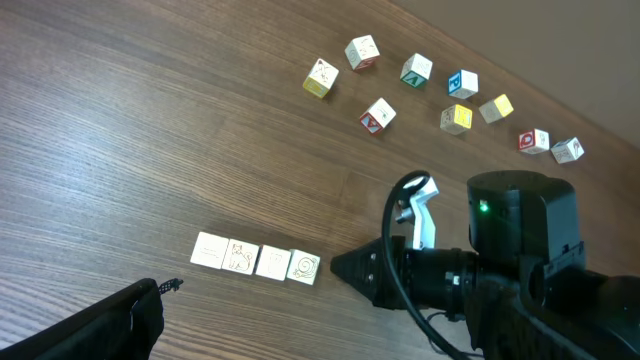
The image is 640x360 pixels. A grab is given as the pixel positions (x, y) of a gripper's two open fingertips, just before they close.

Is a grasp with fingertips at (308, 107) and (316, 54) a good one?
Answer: Yes

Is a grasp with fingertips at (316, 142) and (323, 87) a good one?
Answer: No

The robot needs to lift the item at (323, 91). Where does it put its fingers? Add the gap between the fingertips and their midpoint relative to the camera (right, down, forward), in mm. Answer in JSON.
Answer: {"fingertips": [[300, 71], [334, 92]], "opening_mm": 51, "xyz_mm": [-4, -125, 412]}

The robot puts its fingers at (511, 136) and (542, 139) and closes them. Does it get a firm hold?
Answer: Yes

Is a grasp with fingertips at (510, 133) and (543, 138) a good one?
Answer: Yes

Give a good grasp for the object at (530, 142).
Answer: [[512, 132], [543, 155]]

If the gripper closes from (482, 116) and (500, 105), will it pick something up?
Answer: Yes

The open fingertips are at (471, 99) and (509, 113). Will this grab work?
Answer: Yes

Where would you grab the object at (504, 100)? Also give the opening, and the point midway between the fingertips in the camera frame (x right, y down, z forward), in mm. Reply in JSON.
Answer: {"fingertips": [[485, 98], [500, 122]], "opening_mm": 45, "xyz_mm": [270, -111, 509]}

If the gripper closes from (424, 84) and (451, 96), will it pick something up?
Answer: No

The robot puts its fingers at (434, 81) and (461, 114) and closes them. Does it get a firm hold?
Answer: No

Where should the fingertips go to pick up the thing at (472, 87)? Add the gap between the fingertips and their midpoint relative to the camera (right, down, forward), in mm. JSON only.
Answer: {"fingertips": [[443, 72], [470, 104]], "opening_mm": 65, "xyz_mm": [207, -140, 492]}

